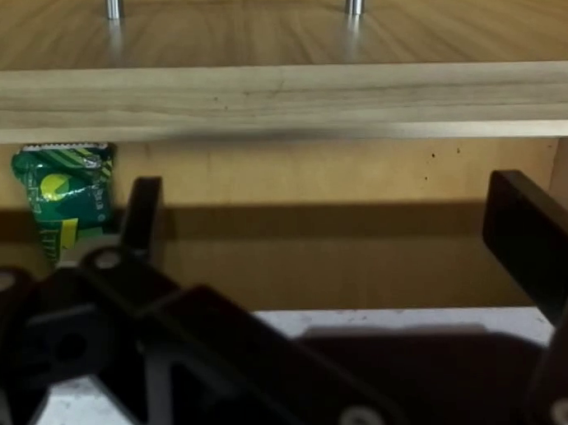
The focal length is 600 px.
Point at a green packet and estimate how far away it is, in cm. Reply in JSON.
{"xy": [62, 171], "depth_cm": 30.1}
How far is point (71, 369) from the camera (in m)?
0.12
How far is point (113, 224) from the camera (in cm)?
31.8
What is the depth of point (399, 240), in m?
0.32
